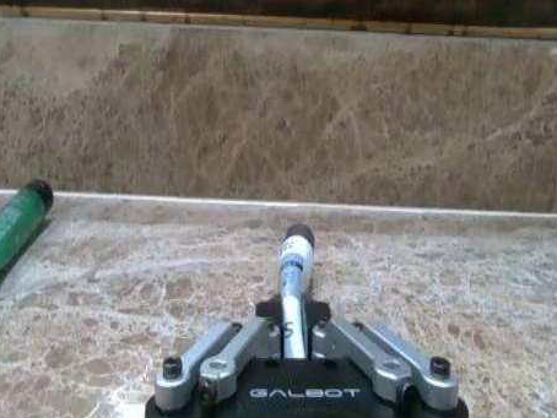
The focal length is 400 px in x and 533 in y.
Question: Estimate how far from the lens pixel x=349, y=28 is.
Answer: Close to 0.348 m.

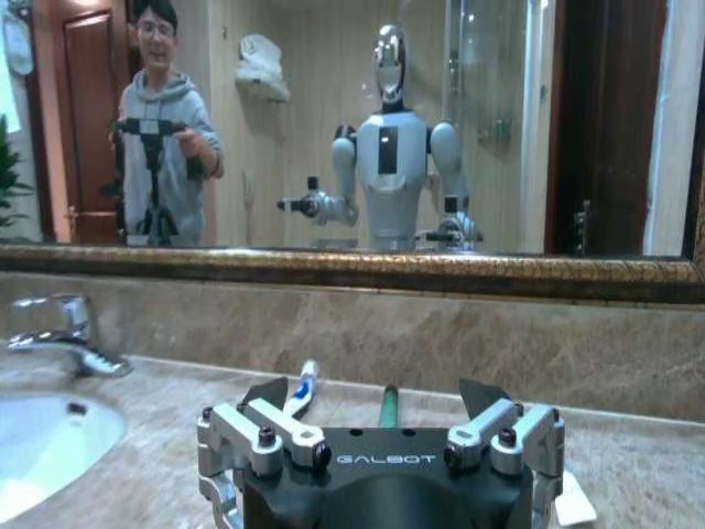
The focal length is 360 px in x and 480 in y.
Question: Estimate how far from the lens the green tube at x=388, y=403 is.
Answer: Close to 0.529 m.

